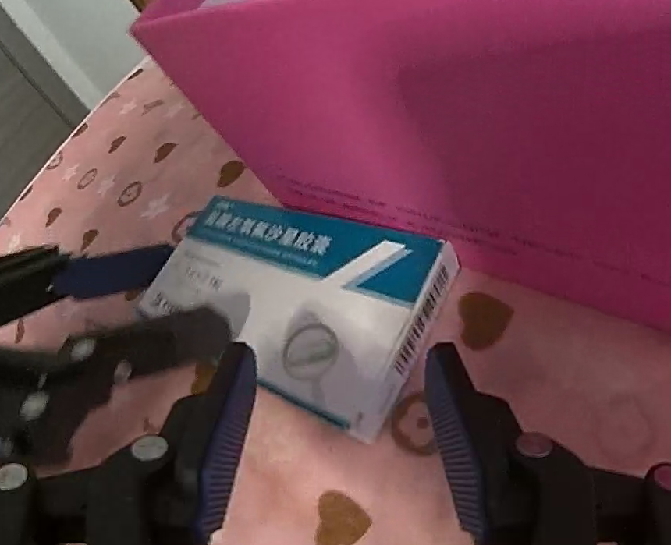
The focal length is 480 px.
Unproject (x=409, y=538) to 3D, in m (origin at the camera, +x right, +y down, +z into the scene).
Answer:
(0.020, 0.075, 0.118)

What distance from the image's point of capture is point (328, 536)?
0.128 metres

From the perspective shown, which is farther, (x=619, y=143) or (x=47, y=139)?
(x=47, y=139)

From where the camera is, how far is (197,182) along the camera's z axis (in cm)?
25.8

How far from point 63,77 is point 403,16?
56.85 inches

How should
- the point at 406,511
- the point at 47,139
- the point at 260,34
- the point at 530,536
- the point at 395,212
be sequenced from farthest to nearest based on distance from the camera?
the point at 47,139 > the point at 395,212 > the point at 406,511 > the point at 260,34 > the point at 530,536

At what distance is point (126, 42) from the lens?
85.7 cm

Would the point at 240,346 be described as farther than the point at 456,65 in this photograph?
Yes

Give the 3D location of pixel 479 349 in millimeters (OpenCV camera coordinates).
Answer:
(44, 24, 140)

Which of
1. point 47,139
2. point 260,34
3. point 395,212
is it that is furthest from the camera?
point 47,139

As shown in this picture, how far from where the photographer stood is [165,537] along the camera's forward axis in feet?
0.223

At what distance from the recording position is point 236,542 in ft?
0.449

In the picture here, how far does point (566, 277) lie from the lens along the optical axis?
0.403 ft

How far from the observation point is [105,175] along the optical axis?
1.046ft

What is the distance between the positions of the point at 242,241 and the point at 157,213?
0.340 feet

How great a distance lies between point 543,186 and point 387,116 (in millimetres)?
38

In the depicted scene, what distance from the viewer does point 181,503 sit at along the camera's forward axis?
7.1 centimetres

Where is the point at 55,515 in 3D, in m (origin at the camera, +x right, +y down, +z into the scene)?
(-0.048, 0.043, 0.065)

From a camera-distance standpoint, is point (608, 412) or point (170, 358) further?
point (170, 358)

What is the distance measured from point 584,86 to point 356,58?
0.153 feet

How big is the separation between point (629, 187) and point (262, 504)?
0.136 metres

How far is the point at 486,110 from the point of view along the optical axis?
0.083 m
